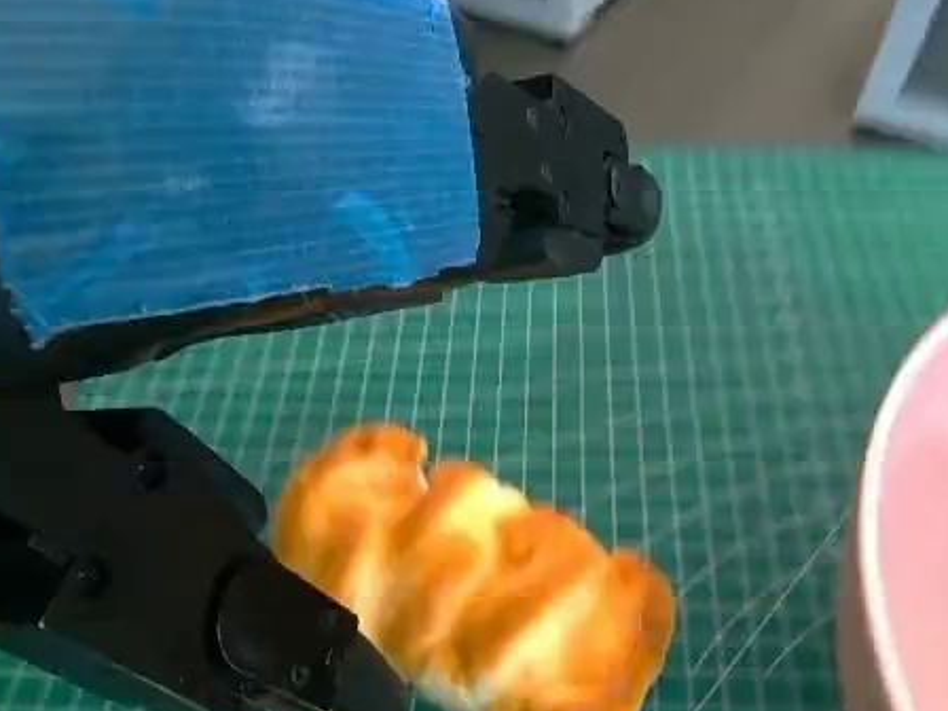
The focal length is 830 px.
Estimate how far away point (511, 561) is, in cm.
20.4
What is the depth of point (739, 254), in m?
0.317
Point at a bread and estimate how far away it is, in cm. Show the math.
Pixel: (534, 631)
Edges: (286, 489), (646, 690)
Size in the image = √((646 − 286)² + (690 − 489)²) = 412 px
Actual size ≈ 10.4 cm
Depth = focal length × actual size ÷ size in the image = 830 × 10.4 ÷ 412 = 21.0 cm
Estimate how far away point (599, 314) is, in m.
0.304
